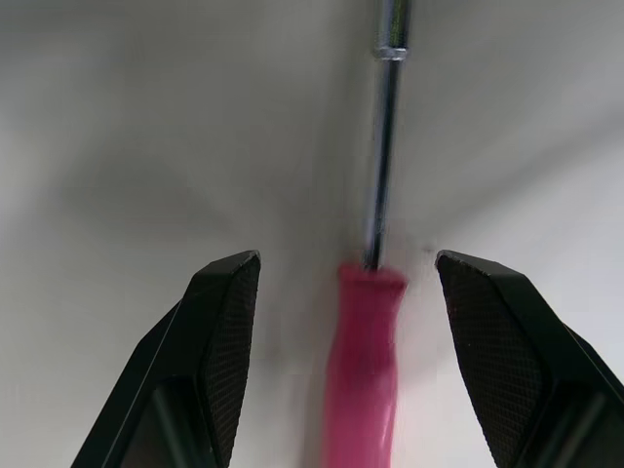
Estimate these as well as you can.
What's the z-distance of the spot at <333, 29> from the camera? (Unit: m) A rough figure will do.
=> The depth is 0.10 metres.
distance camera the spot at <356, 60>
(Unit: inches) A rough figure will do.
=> Looks like 4 inches.
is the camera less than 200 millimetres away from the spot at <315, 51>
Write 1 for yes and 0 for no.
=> 1
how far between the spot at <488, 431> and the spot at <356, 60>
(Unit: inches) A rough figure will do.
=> Looks like 4 inches.
